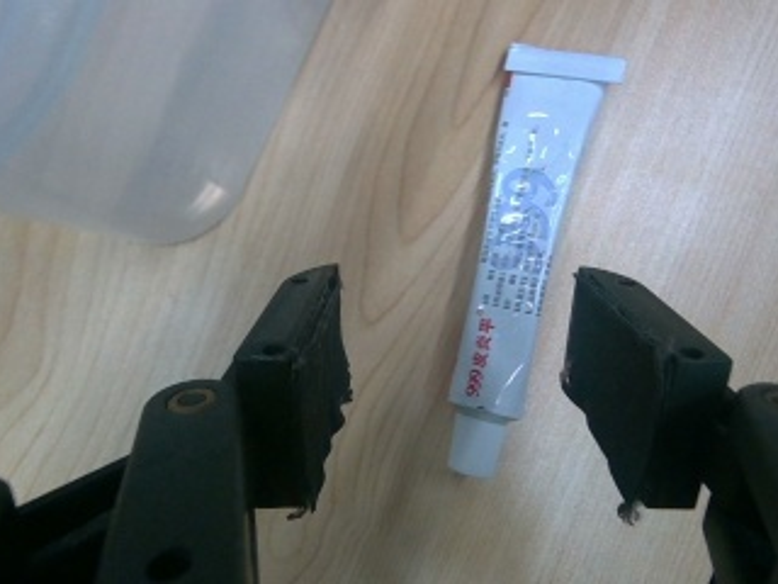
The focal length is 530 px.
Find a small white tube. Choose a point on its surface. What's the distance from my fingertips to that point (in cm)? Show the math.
Where the fingertips would meet: at (453, 327), depth ≈ 11.4 cm
Small white tube: at (514, 237), depth ≈ 15.0 cm
Forward = object depth - fingertip depth = 15.0 - 11.4 = 3.6 cm
Right of the fingertips ≈ 2.0 cm
Down from the fingertips ≈ -2.3 cm
Straight-line distance = √(forward² + right² + down²) = √(3.6² + 2.0² + (-2.3)²) = 4.7 cm
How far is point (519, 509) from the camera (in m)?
0.161
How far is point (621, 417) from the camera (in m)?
0.085
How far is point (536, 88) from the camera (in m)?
0.158
